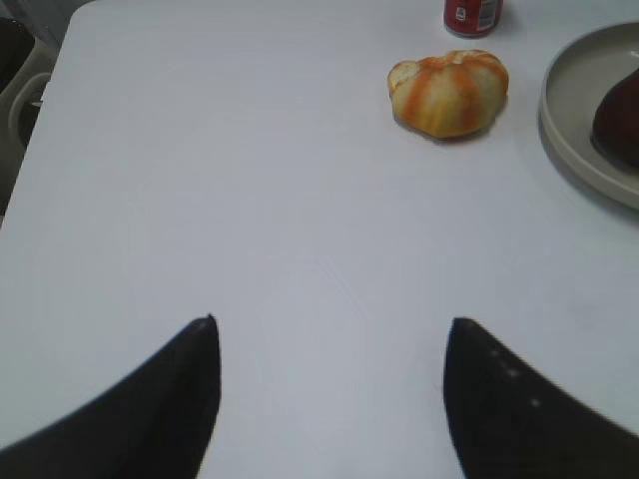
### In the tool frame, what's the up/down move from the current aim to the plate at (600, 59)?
2.0 inches up.

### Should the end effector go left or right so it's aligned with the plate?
Right.

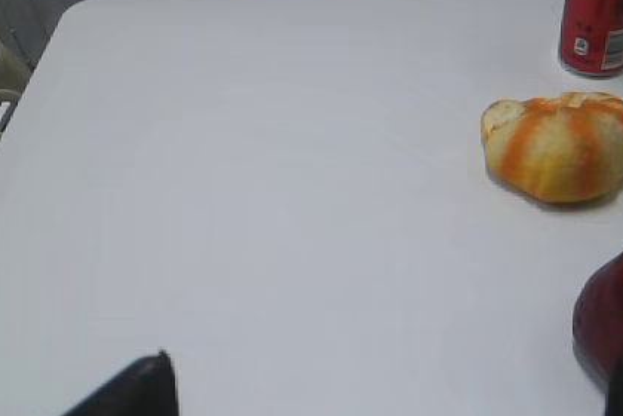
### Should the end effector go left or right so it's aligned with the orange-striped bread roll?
Right.

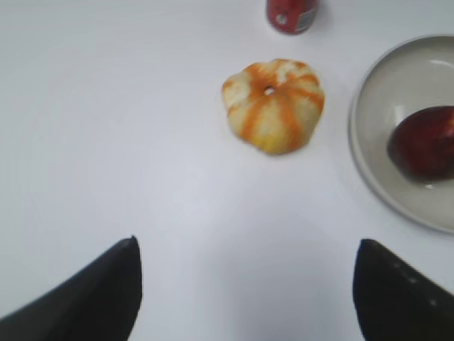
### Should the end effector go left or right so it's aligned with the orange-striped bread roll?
Right.

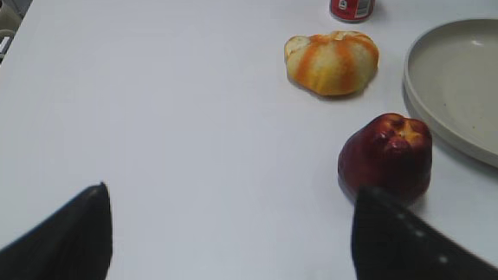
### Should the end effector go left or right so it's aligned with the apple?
Right.

